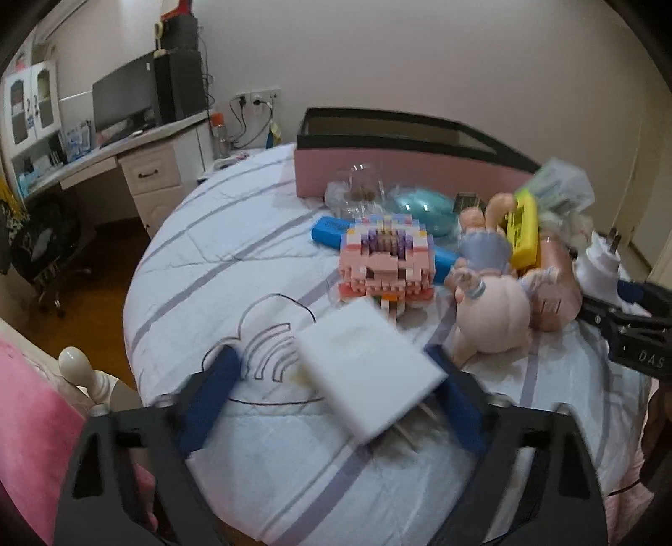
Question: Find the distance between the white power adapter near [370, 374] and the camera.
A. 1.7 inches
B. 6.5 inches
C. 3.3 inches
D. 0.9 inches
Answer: C.

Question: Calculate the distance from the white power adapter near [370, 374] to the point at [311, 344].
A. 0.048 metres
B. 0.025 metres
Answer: B.

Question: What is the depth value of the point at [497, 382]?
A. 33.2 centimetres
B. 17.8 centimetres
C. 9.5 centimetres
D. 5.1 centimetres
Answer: C.

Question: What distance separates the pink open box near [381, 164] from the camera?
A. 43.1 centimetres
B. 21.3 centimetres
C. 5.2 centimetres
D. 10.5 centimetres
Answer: B.

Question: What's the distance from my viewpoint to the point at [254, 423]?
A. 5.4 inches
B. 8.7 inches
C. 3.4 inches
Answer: C.

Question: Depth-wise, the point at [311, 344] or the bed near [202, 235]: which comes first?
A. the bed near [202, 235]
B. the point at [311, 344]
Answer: B.

